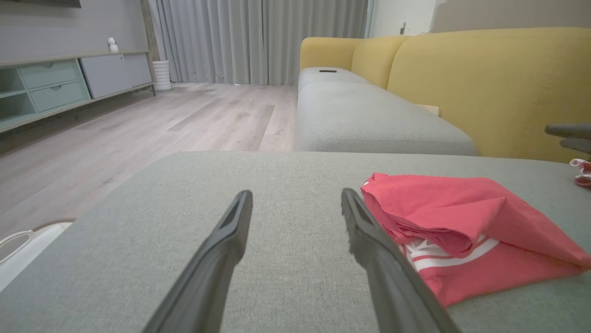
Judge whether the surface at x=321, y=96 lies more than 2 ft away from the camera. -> yes
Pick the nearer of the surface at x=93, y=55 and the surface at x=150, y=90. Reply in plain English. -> The surface at x=93, y=55, by the look of it.
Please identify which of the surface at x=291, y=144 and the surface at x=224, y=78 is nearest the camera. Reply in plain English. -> the surface at x=291, y=144
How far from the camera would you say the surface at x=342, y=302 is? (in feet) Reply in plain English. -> About 0.7 ft.
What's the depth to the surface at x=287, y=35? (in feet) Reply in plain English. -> The surface at x=287, y=35 sits about 11.0 ft away.
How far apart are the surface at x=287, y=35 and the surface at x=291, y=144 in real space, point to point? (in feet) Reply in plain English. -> 8.7 ft
